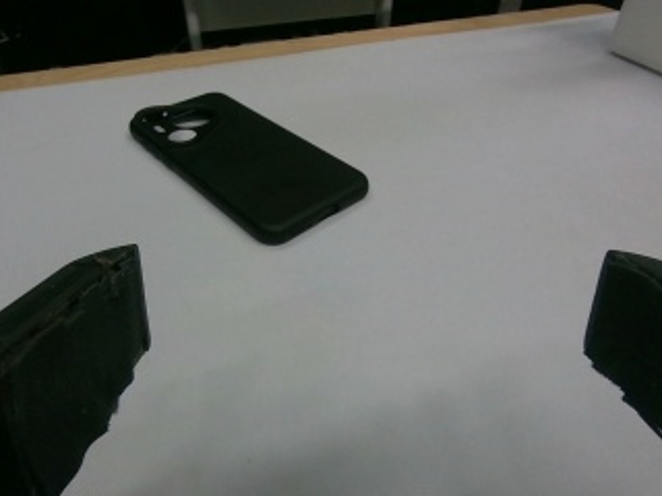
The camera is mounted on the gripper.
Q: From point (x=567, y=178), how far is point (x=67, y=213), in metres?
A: 0.297 m
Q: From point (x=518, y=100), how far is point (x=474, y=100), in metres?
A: 0.036 m
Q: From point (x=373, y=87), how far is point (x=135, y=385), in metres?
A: 0.299 m
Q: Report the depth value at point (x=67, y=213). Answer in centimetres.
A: 24.4 cm
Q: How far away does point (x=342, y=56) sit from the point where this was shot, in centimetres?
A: 42.7 cm
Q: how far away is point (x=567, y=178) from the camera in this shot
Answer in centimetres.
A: 28.2 cm
